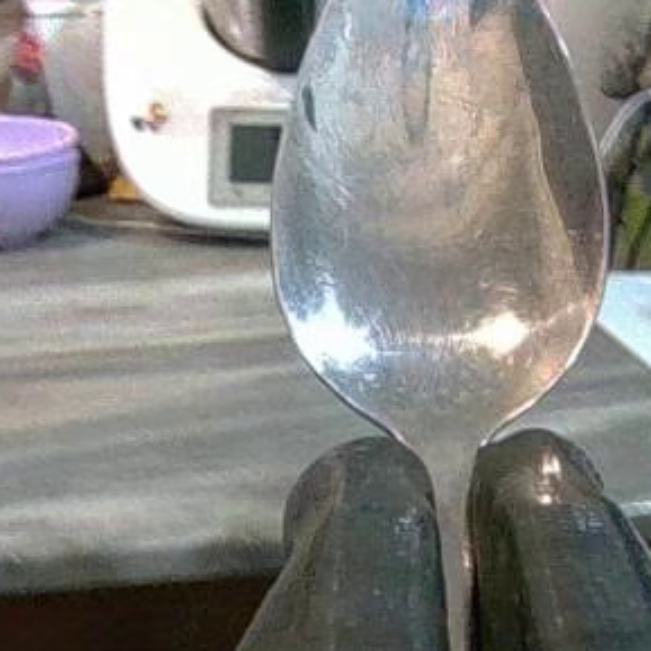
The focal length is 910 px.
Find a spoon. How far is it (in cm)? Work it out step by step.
Pixel: (440, 183)
Opposite edges: (289, 332), (589, 332)
Apparent size = 589 − 289 = 300 px
True size ≈ 3.9 cm
Distance from the camera = focal length × true size / apparent size = 910 × 3.9 / 300 = 11.8 cm
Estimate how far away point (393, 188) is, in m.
0.123
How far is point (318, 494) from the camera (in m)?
0.088
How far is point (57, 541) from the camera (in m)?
0.343
